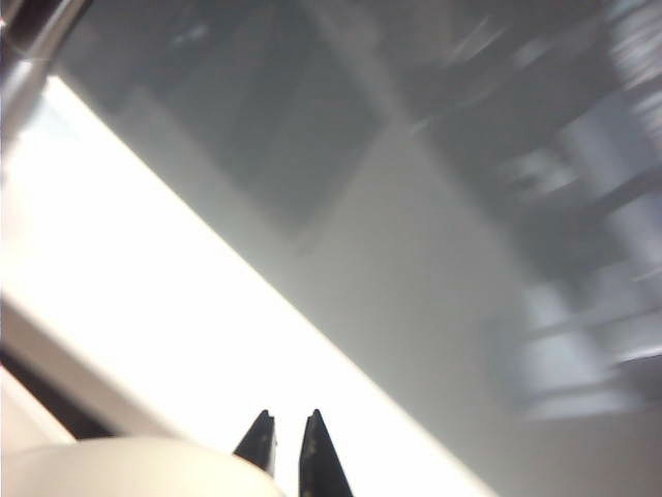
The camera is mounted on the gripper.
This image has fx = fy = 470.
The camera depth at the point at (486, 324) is 40.8 centimetres.
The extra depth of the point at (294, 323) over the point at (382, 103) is 8.3 centimetres.
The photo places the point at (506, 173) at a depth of 34.7 centimetres.
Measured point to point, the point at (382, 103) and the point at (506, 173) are 10.6 centimetres apart.
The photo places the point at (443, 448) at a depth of 47.9 centimetres.
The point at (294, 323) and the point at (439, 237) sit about 14.4 centimetres from each other.
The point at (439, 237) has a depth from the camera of 37.2 centimetres.
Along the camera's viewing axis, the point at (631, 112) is 32.2 centimetres out.
